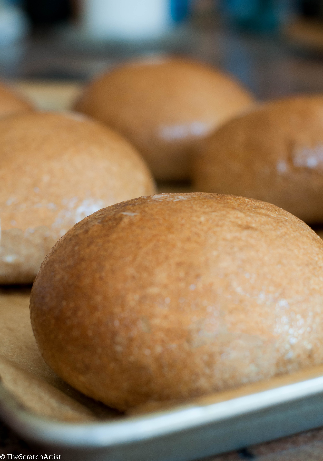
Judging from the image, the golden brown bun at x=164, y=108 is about 10.5 centimetres long.
